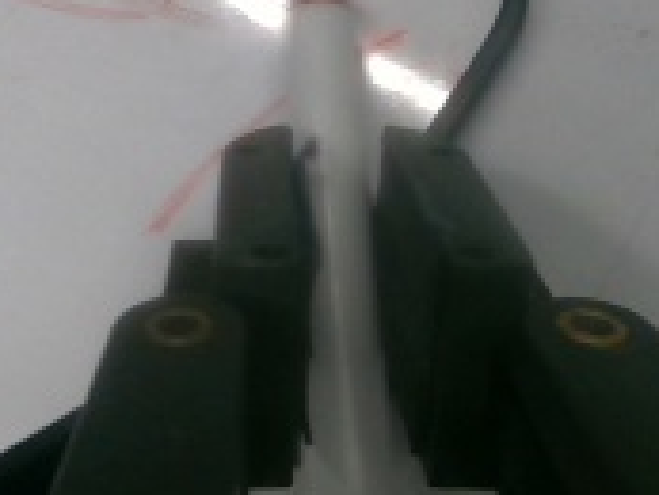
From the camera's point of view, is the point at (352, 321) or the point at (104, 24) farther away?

The point at (104, 24).

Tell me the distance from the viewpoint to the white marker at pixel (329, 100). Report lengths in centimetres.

11.4 cm.

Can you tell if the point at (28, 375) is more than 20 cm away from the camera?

No.

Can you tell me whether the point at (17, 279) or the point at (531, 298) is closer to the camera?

The point at (531, 298).

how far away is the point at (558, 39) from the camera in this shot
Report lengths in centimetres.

12.4 cm.

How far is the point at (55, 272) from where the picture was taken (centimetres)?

12.1 cm.

